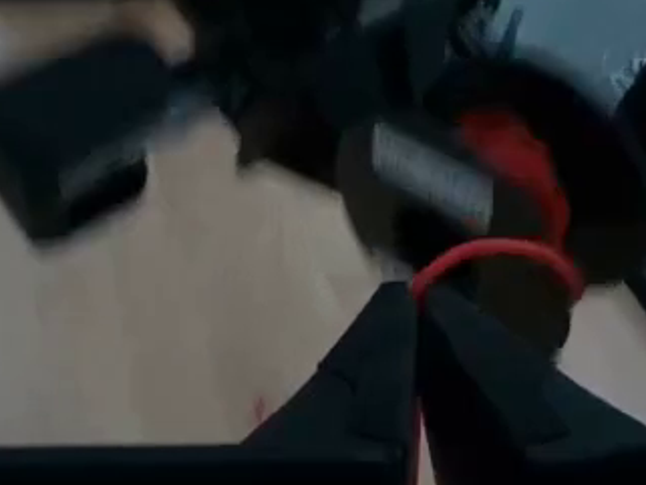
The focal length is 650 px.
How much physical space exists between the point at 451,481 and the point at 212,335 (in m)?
0.32

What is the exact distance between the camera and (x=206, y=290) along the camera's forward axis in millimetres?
406

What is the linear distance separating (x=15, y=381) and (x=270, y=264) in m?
0.16

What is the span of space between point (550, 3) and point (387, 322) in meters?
2.55

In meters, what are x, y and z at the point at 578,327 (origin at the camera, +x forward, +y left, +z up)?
(0.441, -0.174, -0.057)

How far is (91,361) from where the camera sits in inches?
14.46

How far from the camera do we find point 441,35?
18.4 centimetres

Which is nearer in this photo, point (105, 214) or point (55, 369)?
point (105, 214)

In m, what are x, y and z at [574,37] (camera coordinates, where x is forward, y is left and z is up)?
(2.208, -0.884, 0.720)

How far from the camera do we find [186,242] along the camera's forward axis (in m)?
0.43

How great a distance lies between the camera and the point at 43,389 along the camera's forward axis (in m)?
0.35

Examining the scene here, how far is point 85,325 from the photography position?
380mm

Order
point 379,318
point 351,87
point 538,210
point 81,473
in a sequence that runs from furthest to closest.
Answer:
point 351,87 > point 538,210 > point 379,318 > point 81,473

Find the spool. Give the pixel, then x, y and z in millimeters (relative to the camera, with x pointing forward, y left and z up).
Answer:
[550, 206], at (144, -51, 8)

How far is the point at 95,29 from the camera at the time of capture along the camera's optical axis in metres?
0.54

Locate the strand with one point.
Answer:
(494, 246)

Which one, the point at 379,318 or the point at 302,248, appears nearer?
the point at 379,318

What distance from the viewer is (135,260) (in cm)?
41.1

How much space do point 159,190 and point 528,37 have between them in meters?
2.00
